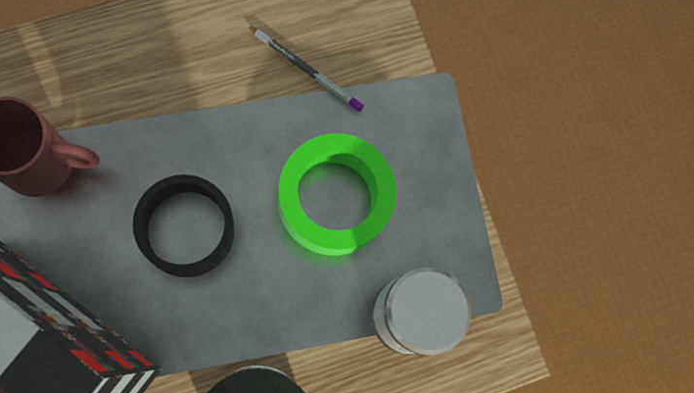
Q1. How far is pixel 316,127 located from the pencil @ 306,69?
A1. 6.1 centimeters

Q2. Please compare the mug @ 17,142 and pixel 482,169 and say which is nearer to the camera.
A2. The mug @ 17,142

Q3. How far is the pencil @ 306,69 from me, looking through this camera?
A3. 84.0 centimeters

Q4. Estimate the camera's range to pixel 77,354.
A4. 50.2 centimeters

Q5. Find the real distance, not the image one, between the mug @ 17,142 and pixel 12,89.
A5. 5.6 centimeters

Q6. Taking pixel 8,177 as the reference, how far behind it is pixel 316,127 in depth?
A6. 12.9 centimeters

